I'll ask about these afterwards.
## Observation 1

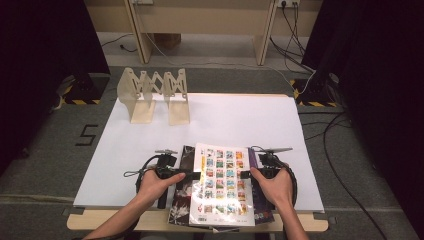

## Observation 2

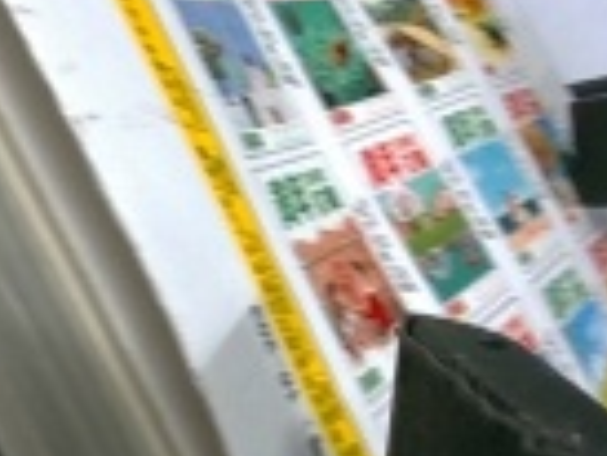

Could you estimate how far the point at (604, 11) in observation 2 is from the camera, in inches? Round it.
16 inches
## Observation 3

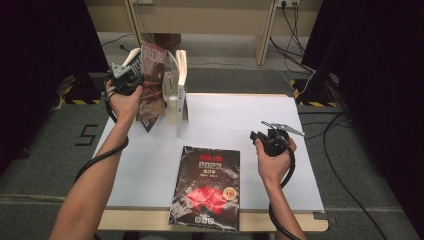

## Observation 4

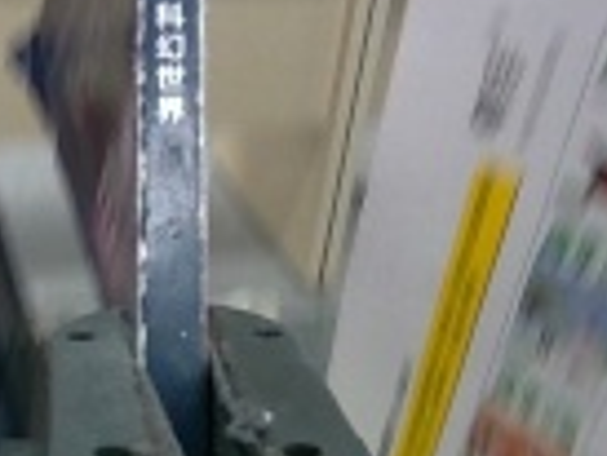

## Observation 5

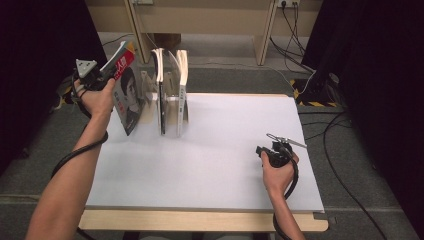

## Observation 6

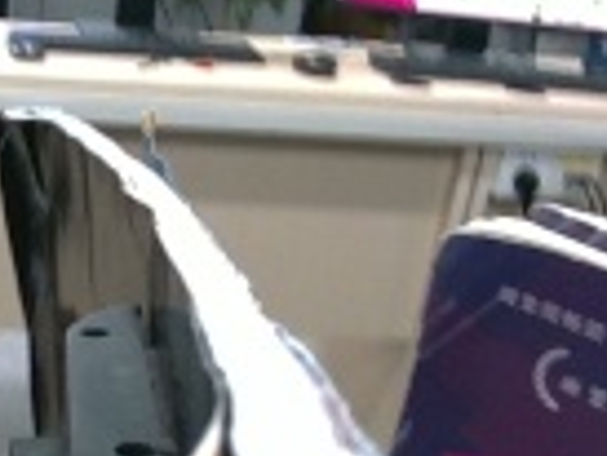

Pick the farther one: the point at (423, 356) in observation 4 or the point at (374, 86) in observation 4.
the point at (374, 86) in observation 4
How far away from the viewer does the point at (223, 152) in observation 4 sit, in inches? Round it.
87 inches
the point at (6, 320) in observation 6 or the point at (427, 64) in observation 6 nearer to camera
the point at (6, 320) in observation 6
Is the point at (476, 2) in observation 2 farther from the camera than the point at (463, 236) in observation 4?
yep
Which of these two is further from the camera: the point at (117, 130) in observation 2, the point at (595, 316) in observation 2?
the point at (595, 316) in observation 2
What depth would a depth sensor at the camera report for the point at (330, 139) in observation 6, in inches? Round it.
60 inches
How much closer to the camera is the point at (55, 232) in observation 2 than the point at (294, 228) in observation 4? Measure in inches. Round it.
70 inches
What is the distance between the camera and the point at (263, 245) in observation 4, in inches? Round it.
79 inches
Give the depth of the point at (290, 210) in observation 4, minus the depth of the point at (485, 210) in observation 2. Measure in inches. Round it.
67 inches
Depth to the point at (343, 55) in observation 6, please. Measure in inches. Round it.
71 inches
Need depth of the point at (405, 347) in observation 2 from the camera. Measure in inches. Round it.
4 inches
